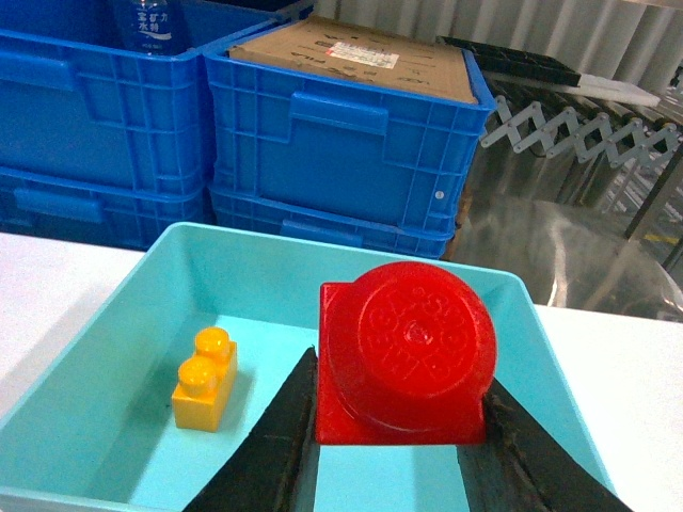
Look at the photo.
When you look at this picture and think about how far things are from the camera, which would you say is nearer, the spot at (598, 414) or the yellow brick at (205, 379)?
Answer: The yellow brick at (205, 379).
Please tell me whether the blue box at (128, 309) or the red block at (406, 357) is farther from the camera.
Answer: The blue box.
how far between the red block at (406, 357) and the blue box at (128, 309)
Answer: 28.8cm.
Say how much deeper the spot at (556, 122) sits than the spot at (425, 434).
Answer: 121.5cm.
